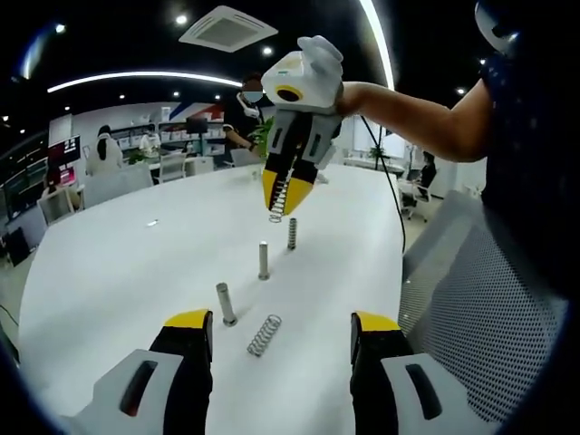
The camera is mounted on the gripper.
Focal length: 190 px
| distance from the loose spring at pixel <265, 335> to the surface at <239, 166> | 1417 mm |
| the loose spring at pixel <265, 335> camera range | 180 mm |
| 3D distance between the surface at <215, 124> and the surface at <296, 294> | 4895 mm |
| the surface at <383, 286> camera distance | 256 mm |
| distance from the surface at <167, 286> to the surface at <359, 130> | 5229 mm |
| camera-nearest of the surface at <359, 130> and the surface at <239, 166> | the surface at <239, 166> |
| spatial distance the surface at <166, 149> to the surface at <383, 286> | 5028 mm |
